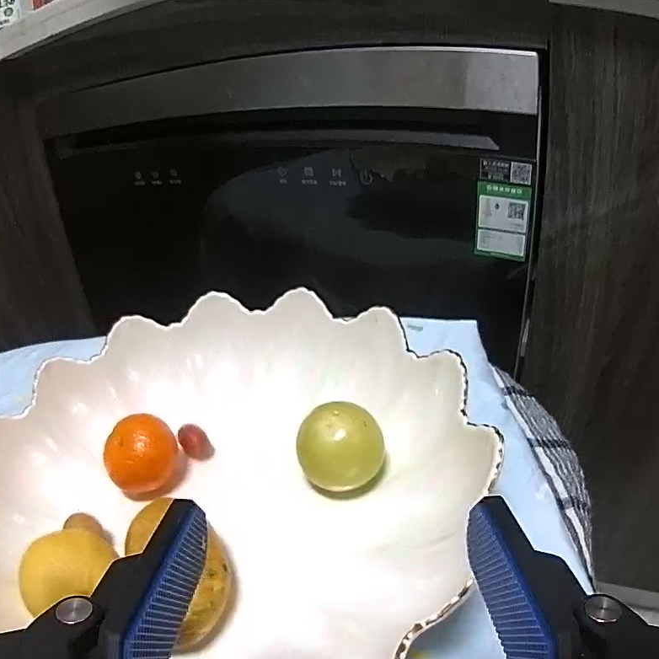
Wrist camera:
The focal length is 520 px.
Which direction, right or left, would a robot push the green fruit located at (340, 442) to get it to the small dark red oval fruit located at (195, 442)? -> left
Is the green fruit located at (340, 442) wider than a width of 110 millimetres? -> no
